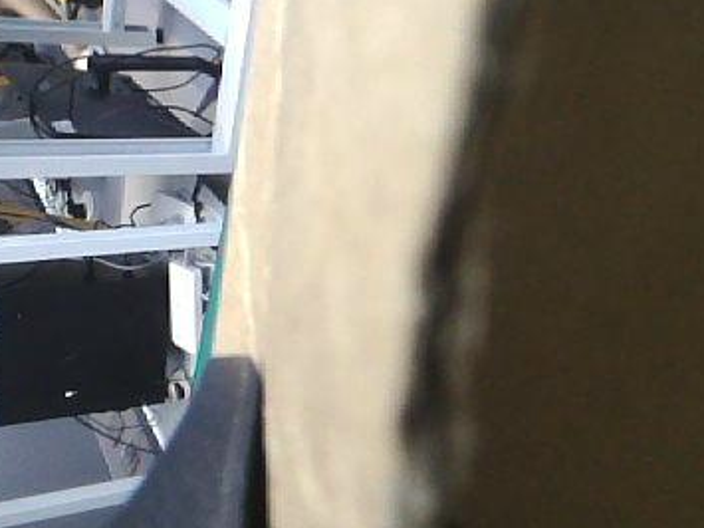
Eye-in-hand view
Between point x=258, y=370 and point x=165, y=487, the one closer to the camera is point x=165, y=487.
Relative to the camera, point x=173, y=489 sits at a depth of nine centimetres.
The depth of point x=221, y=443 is nine centimetres.
